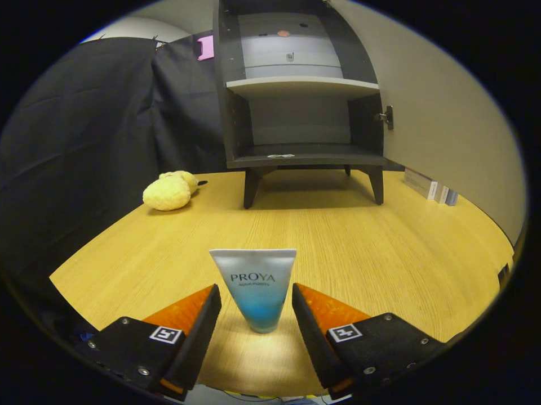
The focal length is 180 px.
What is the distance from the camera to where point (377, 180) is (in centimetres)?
37.2

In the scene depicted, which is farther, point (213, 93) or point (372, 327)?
point (213, 93)

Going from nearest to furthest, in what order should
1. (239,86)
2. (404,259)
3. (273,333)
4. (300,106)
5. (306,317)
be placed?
(306,317)
(273,333)
(404,259)
(239,86)
(300,106)

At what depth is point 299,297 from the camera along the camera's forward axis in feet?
0.392

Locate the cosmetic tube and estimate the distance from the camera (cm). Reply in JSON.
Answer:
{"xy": [255, 289], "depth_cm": 11.0}

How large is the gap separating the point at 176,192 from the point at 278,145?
0.336m

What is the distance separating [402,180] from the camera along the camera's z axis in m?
0.582

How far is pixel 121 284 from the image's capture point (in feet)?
0.624

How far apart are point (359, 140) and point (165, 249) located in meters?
0.590

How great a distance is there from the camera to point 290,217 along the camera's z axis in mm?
370

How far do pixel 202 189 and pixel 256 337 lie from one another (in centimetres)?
53.3

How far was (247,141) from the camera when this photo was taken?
19.51 inches

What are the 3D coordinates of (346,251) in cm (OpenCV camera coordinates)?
(11.8, 8.5, 25.6)

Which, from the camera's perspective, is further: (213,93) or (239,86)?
(213,93)

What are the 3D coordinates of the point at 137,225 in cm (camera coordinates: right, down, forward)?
(-33.0, 6.2, 37.1)

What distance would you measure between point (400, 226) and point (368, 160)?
0.548 feet

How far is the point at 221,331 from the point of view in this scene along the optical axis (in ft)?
0.469

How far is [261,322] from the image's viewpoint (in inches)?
4.96
